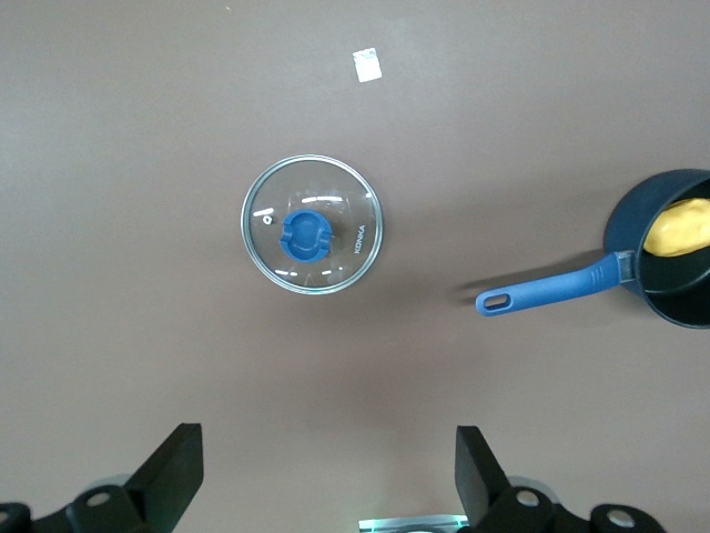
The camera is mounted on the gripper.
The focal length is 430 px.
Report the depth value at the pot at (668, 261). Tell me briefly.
Maybe 0.526 m.
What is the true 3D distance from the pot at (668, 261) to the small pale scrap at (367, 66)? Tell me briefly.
Estimated: 0.433 m.
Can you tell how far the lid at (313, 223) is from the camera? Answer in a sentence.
That's 0.480 m.
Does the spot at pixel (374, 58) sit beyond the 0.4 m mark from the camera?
yes
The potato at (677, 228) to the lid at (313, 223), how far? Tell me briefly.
roughly 0.411 m
